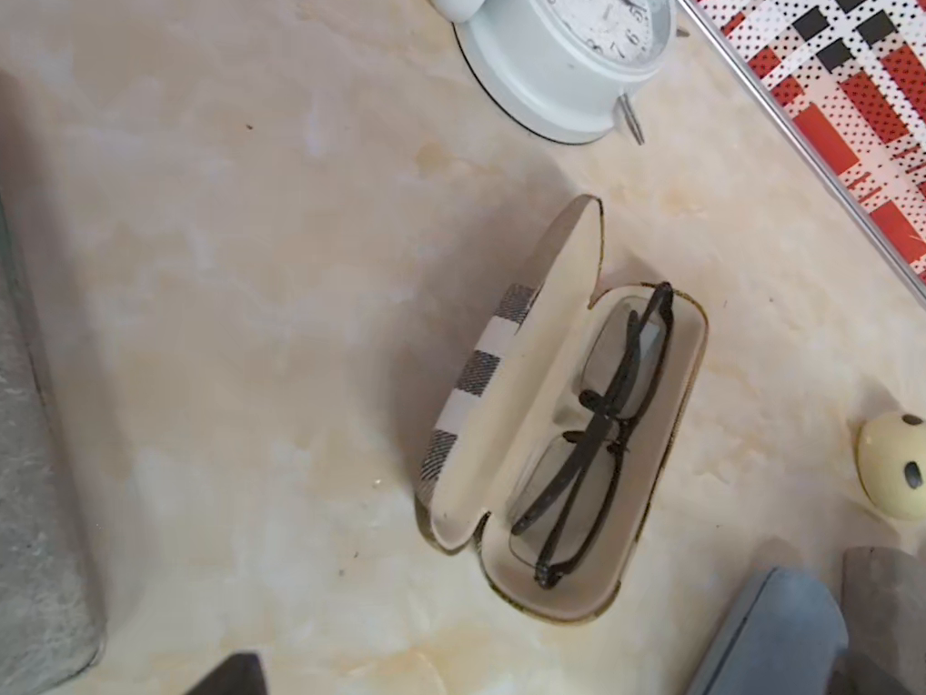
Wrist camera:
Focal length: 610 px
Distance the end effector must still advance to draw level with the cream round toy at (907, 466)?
The cream round toy at (907, 466): 0.254 meters.

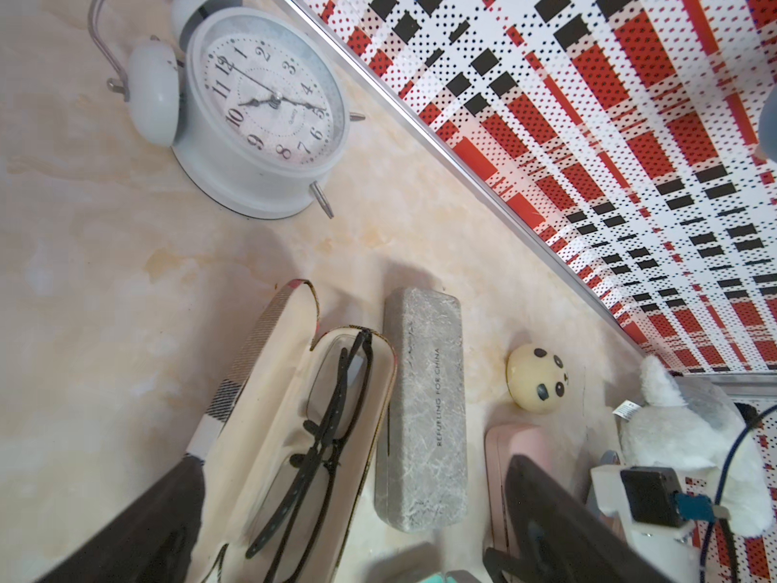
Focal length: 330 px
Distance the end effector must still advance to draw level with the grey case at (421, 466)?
The grey case at (421, 466): 0.088 meters.

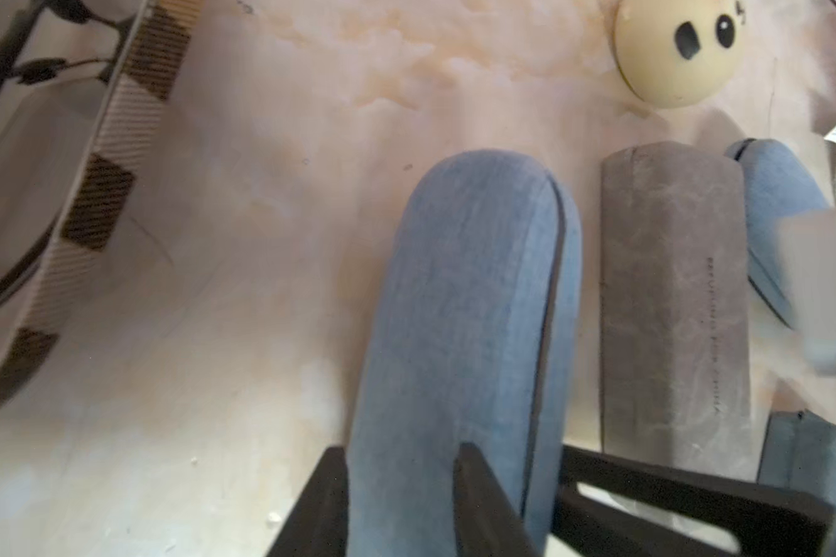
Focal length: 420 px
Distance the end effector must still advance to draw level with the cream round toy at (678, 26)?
The cream round toy at (678, 26): 0.160 meters.

